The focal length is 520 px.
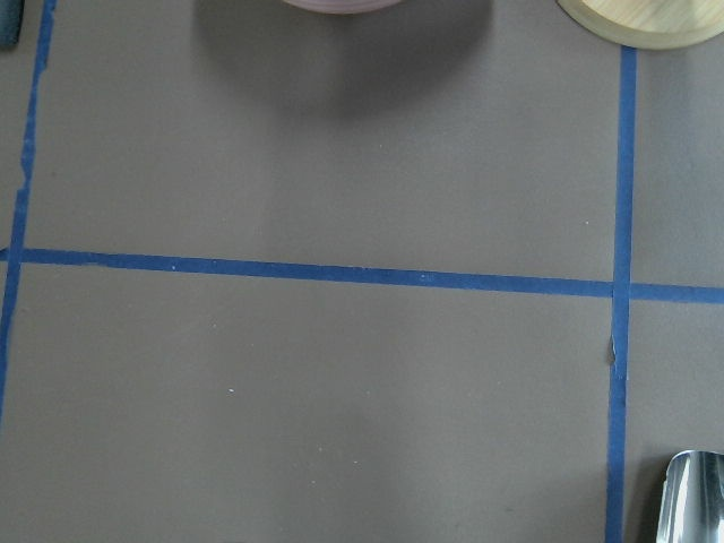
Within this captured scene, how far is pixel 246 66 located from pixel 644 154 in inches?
10.57

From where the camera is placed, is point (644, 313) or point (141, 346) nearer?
point (644, 313)

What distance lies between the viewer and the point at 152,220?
1.159ft

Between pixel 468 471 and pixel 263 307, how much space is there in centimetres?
16.7

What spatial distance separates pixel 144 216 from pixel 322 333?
0.14 metres

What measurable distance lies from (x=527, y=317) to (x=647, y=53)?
0.19m

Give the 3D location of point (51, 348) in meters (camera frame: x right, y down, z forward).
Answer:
(-0.210, 0.053, 0.351)

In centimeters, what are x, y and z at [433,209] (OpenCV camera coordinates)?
(4.6, -3.9, 34.0)

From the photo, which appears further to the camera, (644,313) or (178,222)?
(178,222)

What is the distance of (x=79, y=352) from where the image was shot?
0.35m

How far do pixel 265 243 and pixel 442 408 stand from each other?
0.16 metres

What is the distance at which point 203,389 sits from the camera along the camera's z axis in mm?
342

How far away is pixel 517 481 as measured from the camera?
1.060 ft

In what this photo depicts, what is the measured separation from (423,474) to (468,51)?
0.904ft

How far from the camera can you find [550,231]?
0.33 meters

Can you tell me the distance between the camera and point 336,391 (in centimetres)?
33.5

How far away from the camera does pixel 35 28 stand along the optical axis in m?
0.37

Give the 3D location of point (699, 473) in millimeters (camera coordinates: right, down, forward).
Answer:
(198, 120, 307)

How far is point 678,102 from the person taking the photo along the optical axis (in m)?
0.33

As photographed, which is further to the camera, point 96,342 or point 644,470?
point 96,342

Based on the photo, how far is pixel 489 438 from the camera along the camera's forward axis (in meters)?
0.33
